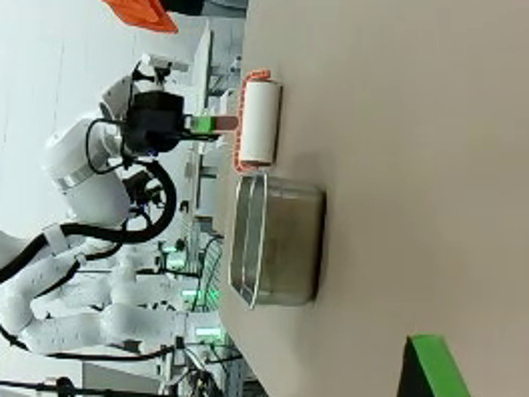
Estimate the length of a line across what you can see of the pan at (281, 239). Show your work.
Physical size ≈ 11.3 cm
Opposite edges: (271, 305), (282, 177)
Size in pixels = √((282 - 271)² + (305 - 177)²) = 128 px
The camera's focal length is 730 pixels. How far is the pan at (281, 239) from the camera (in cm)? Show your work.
Distance = focal length · physical size / size in pixels = 730 · 11.3 / 128 = 64.4 cm
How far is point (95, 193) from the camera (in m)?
1.098
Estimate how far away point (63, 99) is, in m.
4.898
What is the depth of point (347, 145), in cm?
59.1
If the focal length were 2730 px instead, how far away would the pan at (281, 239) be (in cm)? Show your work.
Distance = focal length · physical size / size in pixels = 2730 · 11.3 / 128 = 241.0 cm
